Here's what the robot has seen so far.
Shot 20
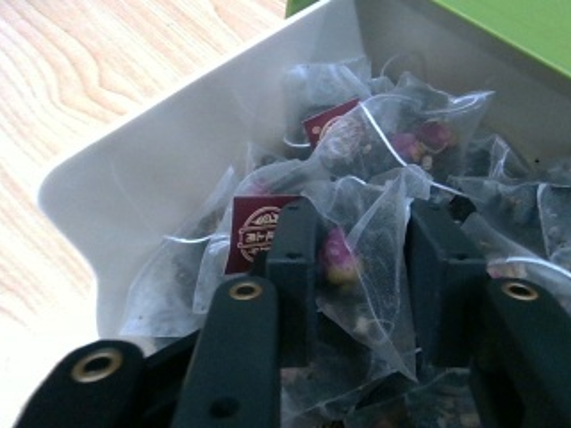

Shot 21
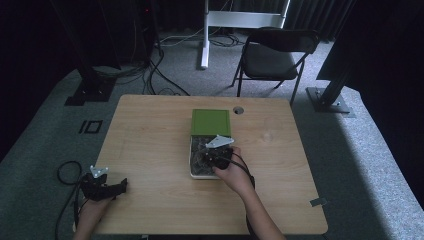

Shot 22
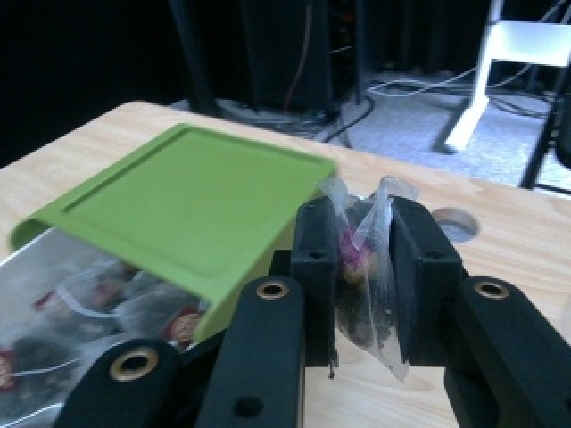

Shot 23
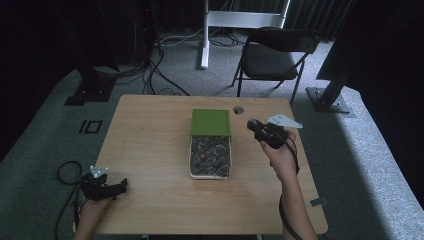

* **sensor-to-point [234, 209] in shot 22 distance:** 22.3 centimetres
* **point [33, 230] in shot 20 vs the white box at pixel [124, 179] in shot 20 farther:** point [33, 230] in shot 20
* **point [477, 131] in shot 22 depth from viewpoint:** 157.1 centimetres
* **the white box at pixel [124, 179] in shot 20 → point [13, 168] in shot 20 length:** 16.6 centimetres
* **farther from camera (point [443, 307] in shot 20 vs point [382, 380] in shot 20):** point [382, 380] in shot 20
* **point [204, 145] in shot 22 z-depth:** 28.4 centimetres
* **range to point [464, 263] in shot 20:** 6.6 centimetres
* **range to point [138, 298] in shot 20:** 11.4 centimetres
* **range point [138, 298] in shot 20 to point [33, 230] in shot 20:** 12.9 centimetres
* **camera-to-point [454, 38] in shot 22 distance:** 186.2 centimetres
